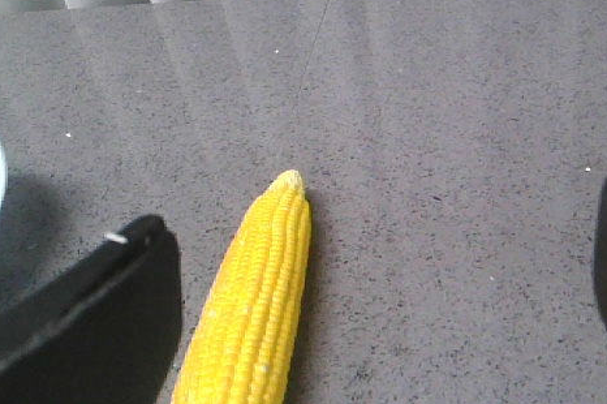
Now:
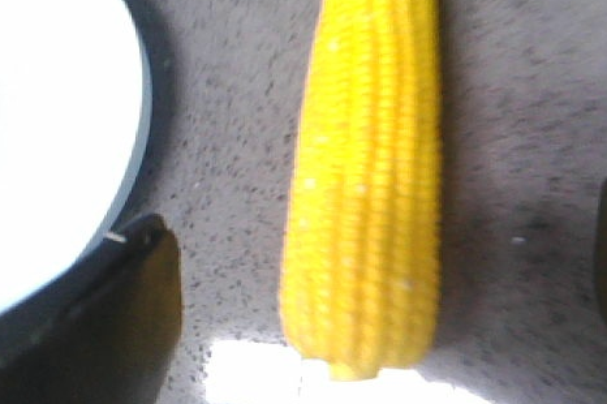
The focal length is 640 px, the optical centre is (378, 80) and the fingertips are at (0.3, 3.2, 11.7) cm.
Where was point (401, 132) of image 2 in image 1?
[277, 287]
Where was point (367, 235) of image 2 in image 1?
[245, 336]
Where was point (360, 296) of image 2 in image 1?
[233, 371]
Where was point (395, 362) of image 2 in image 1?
out of view
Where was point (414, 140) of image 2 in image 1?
[285, 293]
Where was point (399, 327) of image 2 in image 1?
[255, 395]
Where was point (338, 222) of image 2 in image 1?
[226, 329]
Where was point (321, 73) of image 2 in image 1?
[231, 255]
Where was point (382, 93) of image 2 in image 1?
[269, 264]
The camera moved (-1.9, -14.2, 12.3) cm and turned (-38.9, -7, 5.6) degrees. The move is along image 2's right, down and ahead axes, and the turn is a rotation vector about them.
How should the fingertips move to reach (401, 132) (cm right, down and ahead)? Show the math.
Same point in image 1: (277, 287)
Lens distortion: small
With the camera's turn undone = (277, 287) rotated by (38.9, 7, -5.6) degrees = (357, -160)
Disparity in y = -160 - 132 = -292 px
Pixels from centre = -160 - 80 = -240 px
Depth = (focal length * move down - pixels from centre * move ahead) / disparity = (640 * (-14.2) - (-240) * 12.3) / (-292) = (-9088 - (-2952)) / (-292) = -6136 / (-292) = 21.0 cm
Right of the camera = (x - centre x) * depth / focal length = (401 - 378) * 21.0 / 640 = 0.8 cm
Down from the camera = (y - centre y) * depth / focal length = (132 - 80) * 21.0 / 640 = 1.7 cm
From the fingertips = (right, down, depth) - fingertips = (0.8, 1.7, 21.0) - (0.3, 3.2, 11.7) = (0.5, -1.5, 9.3) cm
Between the fingers? no
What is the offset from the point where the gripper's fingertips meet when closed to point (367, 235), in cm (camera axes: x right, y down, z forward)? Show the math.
Same point in image 1: (245, 336)
Lens distortion: small
With the camera's turn undone = (245, 336) rotated by (38.9, 7, -5.6) degrees = (334, -110)
Disparity in y = -110 - 235 = -345 px
Pixels from centre = -110 - 80 = -190 px
Depth = (focal length * move down - pixels from centre * move ahead) / disparity = (640 * (-14.2) - (-190) * 12.3) / (-345) = (-9088 - (-2337)) / (-345) = -6751 / (-345) = 19.6 cm
Right of the camera = (x - centre x) * depth / focal length = (367 - 378) * 19.6 / 640 = -0.3 cm
Down from the camera = (y - centre y) * depth / focal length = (235 - 80) * 19.6 / 640 = 4.7 cm
From the fingertips = (right, down, depth) - fingertips = (-0.3, 4.7, 19.6) - (0.3, 3.2, 11.7) = (-0.6, 1.5, 7.9) cm
Between the fingers? no
